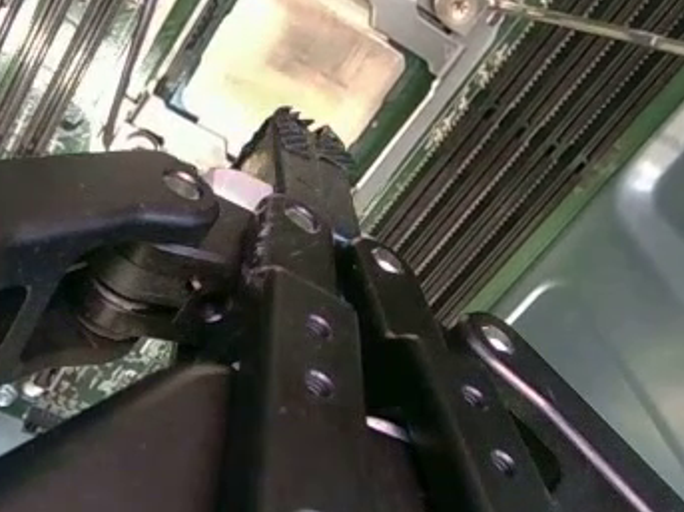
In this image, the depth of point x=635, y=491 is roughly 105 mm.
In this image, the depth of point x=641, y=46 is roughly 200 mm.
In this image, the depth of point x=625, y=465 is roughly 110 mm.
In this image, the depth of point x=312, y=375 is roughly 85 mm.
